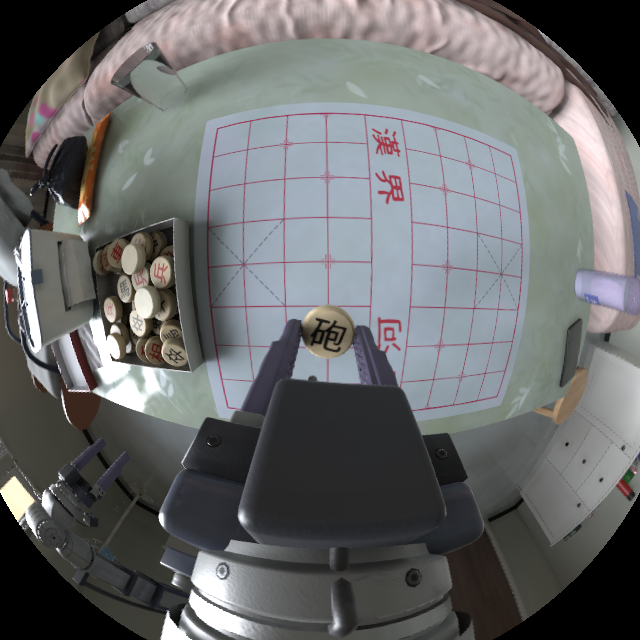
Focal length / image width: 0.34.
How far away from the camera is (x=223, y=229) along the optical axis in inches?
8.88

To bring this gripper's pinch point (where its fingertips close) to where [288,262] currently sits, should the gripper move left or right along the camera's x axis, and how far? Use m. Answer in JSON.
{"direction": "left", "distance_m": 0.041}

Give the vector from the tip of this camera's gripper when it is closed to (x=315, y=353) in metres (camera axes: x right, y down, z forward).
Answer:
(-0.009, 0.015, -0.007)

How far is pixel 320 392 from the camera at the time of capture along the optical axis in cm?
4.6

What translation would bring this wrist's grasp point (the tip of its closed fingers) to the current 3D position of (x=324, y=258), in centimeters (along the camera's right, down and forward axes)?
(-0.1, -7.6, 6.3)

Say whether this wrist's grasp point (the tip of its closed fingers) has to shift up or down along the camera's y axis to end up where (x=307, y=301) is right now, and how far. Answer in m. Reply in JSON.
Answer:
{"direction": "up", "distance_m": 0.030}

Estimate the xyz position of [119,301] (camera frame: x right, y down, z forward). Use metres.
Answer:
(-0.301, -0.028, 0.231)

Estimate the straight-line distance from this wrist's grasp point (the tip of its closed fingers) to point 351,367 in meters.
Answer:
0.109

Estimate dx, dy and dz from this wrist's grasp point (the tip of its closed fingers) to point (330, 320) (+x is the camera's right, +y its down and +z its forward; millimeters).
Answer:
(1, -9, -14)

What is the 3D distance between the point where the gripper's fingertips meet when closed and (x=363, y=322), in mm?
90

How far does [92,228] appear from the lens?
0.221 metres

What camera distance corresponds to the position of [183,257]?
22.1 centimetres

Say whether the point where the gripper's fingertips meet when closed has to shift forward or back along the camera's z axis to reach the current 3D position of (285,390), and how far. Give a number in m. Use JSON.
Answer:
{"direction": "back", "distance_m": 0.123}

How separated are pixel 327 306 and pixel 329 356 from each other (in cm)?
3.7

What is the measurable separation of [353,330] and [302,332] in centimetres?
3.7

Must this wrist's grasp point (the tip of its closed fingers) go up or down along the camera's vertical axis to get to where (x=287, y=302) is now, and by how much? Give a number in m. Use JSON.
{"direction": "up", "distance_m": 0.029}

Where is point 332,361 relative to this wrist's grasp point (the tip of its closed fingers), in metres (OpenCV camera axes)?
(0.009, 0.040, 0.091)

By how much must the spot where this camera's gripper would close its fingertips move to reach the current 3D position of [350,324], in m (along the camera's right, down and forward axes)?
(0.018, -0.006, 0.002)

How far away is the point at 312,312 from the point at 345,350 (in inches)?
1.46

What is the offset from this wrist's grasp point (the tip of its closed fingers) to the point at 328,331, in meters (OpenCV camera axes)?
(0.000, -0.001, -0.012)
